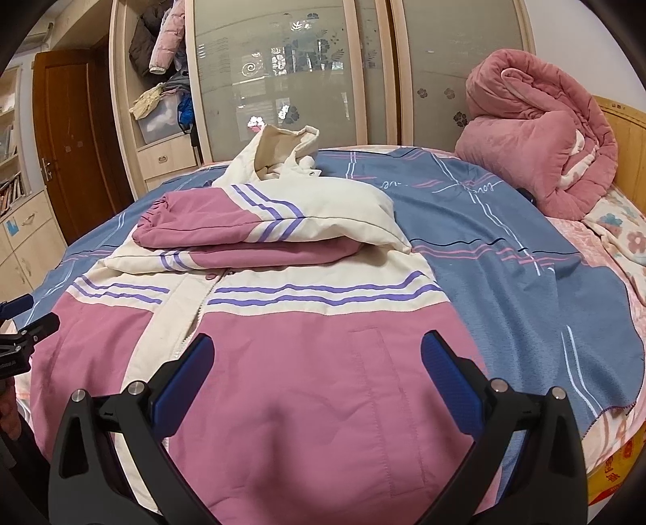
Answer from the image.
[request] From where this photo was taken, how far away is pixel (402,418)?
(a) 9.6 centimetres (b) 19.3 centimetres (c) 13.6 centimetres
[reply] (c) 13.6 centimetres
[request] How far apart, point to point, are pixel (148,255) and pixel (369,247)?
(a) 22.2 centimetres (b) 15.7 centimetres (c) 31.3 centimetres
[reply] (c) 31.3 centimetres
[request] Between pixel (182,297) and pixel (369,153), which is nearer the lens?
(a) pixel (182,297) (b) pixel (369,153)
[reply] (a) pixel (182,297)
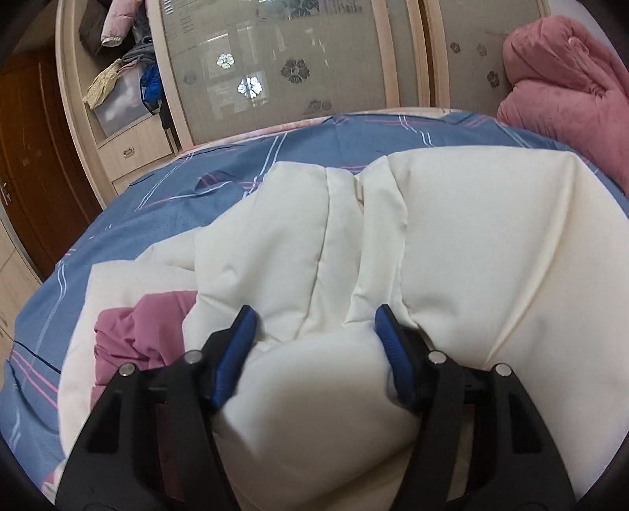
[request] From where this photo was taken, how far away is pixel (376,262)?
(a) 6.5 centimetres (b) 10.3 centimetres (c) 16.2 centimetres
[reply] (b) 10.3 centimetres
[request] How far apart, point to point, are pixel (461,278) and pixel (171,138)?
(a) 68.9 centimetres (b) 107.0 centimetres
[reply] (b) 107.0 centimetres
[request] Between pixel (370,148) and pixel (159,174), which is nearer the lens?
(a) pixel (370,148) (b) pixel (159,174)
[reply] (a) pixel (370,148)
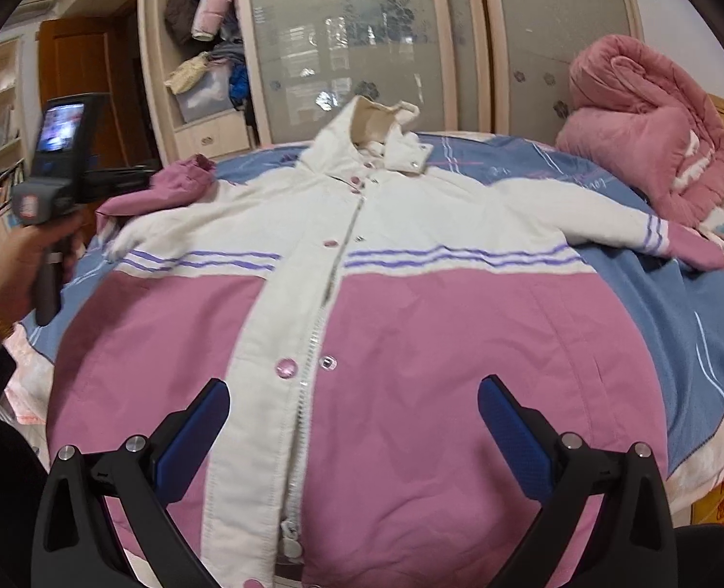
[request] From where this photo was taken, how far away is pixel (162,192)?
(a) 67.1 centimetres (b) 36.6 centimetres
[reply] (b) 36.6 centimetres
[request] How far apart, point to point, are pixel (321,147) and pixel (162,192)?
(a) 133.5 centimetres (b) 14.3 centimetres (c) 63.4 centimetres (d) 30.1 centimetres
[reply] (d) 30.1 centimetres
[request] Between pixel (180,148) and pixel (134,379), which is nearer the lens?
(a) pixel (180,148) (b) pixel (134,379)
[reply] (b) pixel (134,379)
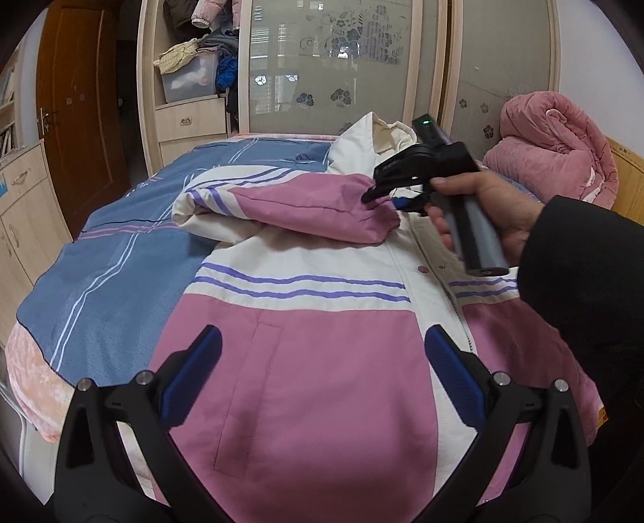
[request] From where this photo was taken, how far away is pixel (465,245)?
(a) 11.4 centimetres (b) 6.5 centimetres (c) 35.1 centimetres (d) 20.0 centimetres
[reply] (d) 20.0 centimetres
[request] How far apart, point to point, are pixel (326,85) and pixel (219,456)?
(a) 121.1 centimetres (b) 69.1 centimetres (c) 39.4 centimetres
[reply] (a) 121.1 centimetres
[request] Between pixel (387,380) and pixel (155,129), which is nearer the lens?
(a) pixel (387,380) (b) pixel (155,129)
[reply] (a) pixel (387,380)
